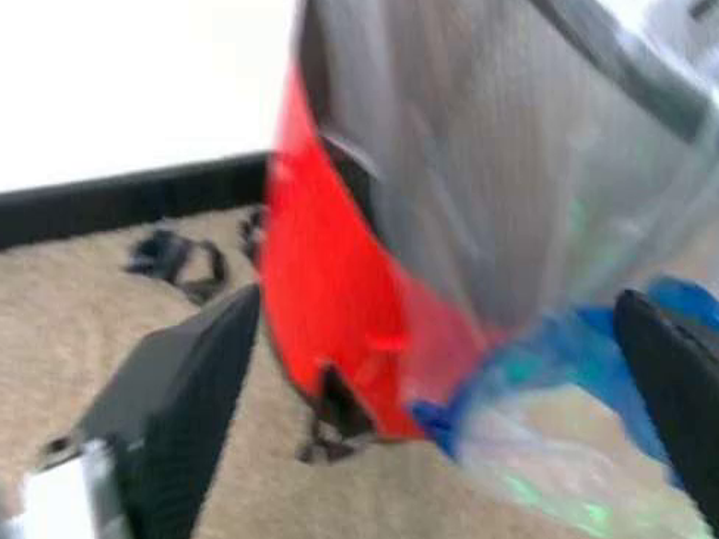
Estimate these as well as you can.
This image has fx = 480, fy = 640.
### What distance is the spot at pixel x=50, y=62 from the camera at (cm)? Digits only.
43.2

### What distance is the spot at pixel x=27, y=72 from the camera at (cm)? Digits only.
43.1

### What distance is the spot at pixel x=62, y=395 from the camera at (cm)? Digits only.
42.8

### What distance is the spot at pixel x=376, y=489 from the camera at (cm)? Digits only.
39.8

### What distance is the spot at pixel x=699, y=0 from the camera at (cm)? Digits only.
24.9

